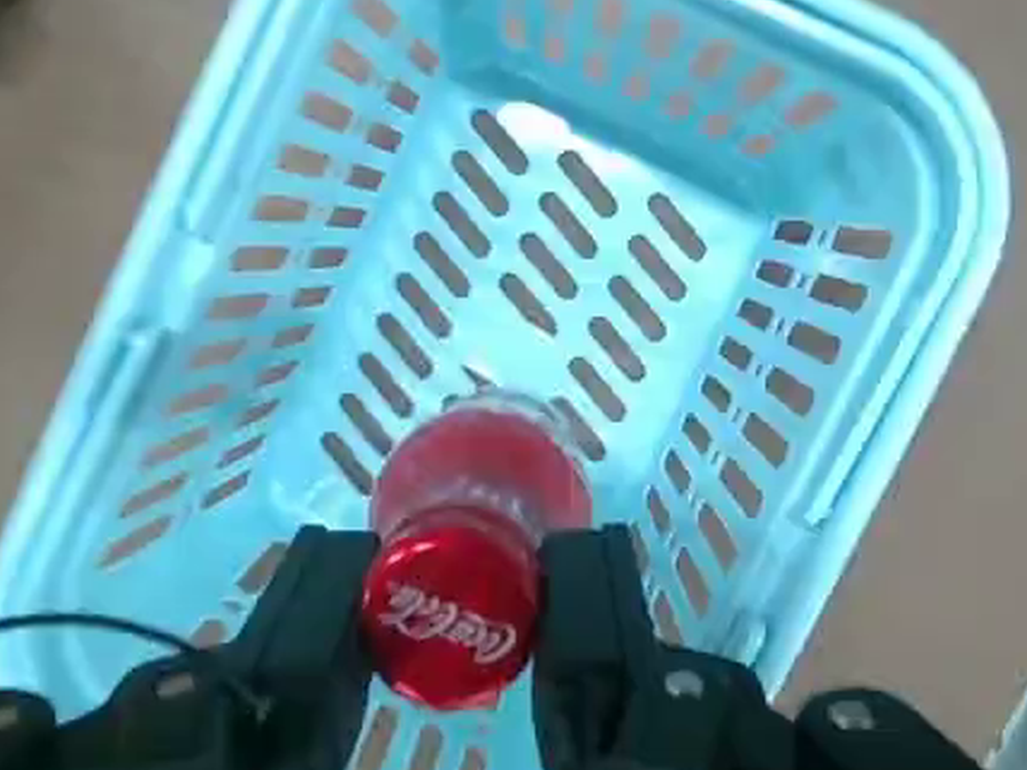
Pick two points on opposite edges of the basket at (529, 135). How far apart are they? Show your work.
Real size ~ 23.2 cm
Edge pixels: (153, 184), (875, 505)
Size in the image = sqrt((875 - 153)**2 + (505 - 184)**2) = 790 px
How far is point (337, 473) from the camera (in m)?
0.460
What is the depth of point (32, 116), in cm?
45.9
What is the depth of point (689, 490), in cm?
37.6
